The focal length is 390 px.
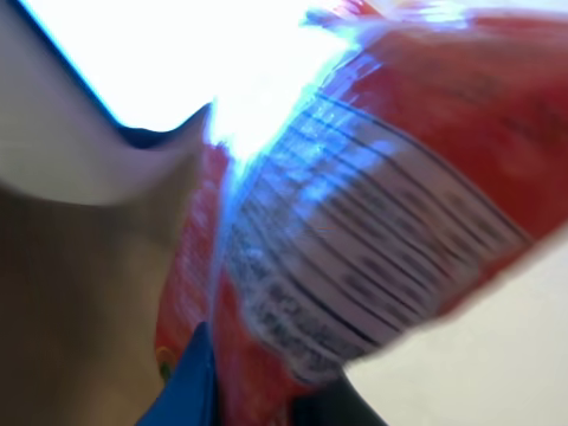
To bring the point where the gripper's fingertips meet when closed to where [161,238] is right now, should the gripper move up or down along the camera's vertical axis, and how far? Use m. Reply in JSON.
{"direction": "up", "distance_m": 0.020}

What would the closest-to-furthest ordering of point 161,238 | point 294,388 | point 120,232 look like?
point 294,388
point 120,232
point 161,238

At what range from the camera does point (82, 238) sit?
0.562 ft

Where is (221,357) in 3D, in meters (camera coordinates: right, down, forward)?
(-0.011, 0.027, 0.069)

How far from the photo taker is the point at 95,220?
17.5 centimetres

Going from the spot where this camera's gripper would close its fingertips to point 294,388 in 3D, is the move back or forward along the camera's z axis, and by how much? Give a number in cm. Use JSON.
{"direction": "back", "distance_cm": 3.5}

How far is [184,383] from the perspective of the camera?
0.062 metres

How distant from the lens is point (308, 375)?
62mm

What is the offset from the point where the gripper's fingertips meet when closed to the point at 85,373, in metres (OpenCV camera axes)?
(-0.095, 0.050, 0.098)

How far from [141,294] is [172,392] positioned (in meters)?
0.167

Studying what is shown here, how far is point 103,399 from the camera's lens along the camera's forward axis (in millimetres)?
207

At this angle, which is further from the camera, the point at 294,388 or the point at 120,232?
the point at 120,232

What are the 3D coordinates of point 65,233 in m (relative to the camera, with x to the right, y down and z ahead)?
(-0.098, 0.009, 0.163)

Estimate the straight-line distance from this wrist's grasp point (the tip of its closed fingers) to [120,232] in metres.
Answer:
0.124

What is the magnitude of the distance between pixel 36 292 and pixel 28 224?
32 mm

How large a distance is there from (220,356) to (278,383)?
14mm

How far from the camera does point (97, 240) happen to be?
179 millimetres

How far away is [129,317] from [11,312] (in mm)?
68

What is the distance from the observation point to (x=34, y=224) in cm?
15.0

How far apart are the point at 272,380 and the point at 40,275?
14.1cm

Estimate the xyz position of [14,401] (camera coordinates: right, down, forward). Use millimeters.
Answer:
(-121, 85, 161)

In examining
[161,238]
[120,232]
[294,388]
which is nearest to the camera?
[294,388]

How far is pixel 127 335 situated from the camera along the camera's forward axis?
0.212 m

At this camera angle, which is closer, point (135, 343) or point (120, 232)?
point (120, 232)

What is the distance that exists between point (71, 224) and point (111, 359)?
0.286 feet

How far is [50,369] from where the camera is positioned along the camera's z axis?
17.3 centimetres
